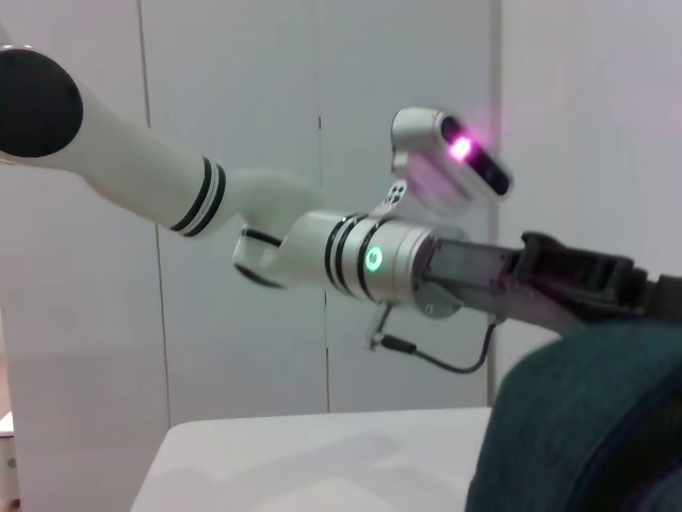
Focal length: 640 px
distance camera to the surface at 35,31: 1.147 m
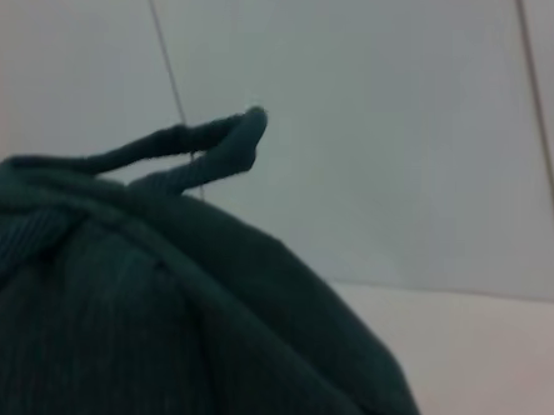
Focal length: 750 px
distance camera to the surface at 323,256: 0.655 m
